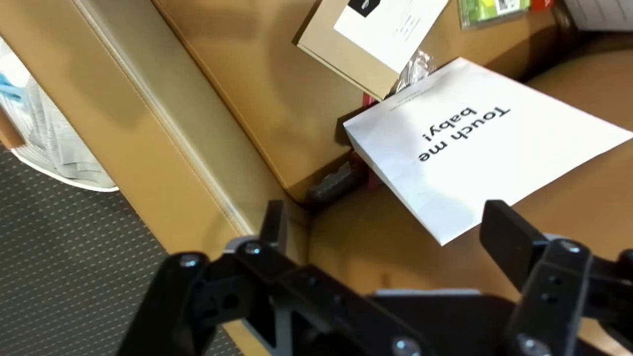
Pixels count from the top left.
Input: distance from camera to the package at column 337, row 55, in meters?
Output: The camera is 0.566 m from the package at column 337, row 55.
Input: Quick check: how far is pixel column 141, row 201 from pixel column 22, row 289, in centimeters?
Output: 92.1 cm or so.
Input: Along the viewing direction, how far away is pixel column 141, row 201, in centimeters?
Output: Close to 37.2 cm.
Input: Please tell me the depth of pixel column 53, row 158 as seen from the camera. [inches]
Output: Roughly 24.1 in from the viewpoint.
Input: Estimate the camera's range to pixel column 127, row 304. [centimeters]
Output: It's 101.3 cm away.
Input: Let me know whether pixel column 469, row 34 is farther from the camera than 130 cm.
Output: No
